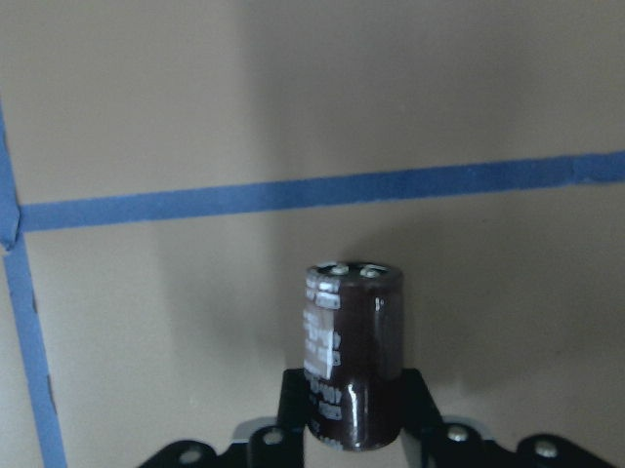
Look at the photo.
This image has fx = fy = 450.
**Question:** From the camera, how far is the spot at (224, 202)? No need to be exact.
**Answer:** I'd estimate 16 centimetres.

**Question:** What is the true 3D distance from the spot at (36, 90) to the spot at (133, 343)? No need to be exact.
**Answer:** Close to 10 centimetres.

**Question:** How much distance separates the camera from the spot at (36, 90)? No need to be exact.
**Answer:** Depth: 16 centimetres.

